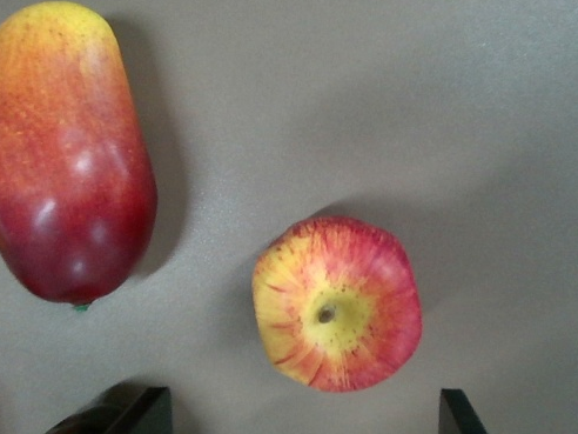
[request] Should an alarm that triggers when the mango-like fruit located at (60, 149) is left of the gripper in the camera view stay silent? Format: JSON
[reply] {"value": "no"}
[request] Reading the image line by line, starting at the top like a page of text, which of the apple located at (335, 304) or the mango-like fruit located at (60, 149) comes later? Format: JSON
[reply] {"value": "the apple"}
[request] Consider two statements: the apple located at (335, 304) is to the right of the mango-like fruit located at (60, 149), and the apple located at (335, 304) is to the left of the mango-like fruit located at (60, 149). Which statement fails, the first claim or the second claim? Format: JSON
[reply] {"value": "the second claim"}
